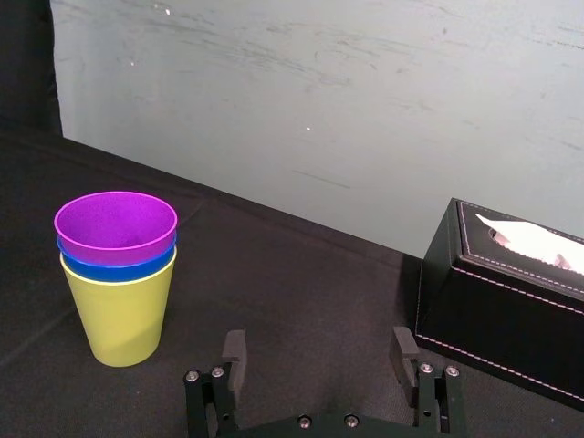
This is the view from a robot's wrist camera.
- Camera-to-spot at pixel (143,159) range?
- 84.3 centimeters.
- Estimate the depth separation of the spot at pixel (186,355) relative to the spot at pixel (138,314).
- 4.3 centimeters.
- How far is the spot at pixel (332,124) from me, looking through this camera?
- 66.1 centimeters.
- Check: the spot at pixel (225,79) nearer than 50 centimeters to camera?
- No.
